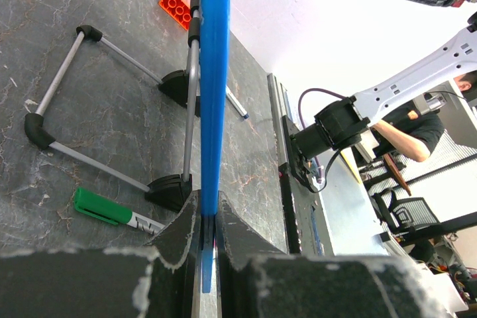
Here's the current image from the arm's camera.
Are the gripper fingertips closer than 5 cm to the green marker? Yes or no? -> no
